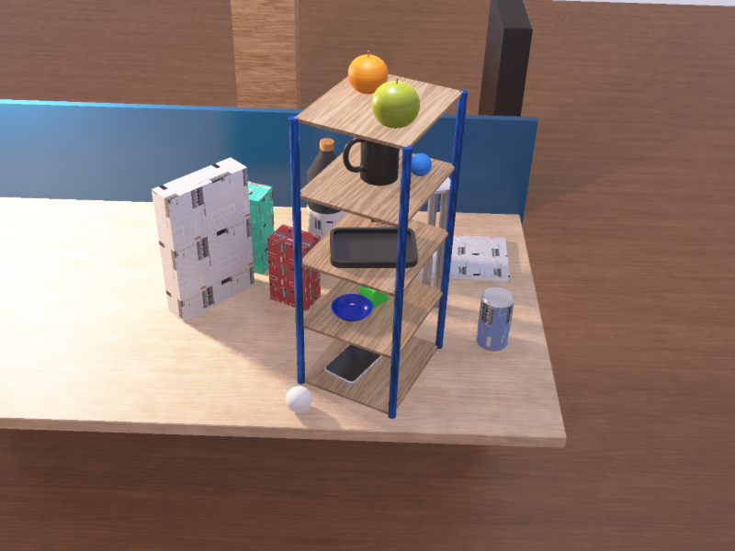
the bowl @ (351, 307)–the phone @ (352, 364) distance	0.14 m.
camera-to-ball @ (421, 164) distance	1.51 m.
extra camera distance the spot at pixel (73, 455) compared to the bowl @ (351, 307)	0.93 m.
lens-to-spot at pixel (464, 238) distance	2.13 m.
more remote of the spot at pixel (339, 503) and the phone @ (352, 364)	The spot at pixel (339, 503).
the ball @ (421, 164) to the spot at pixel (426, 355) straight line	0.46 m.
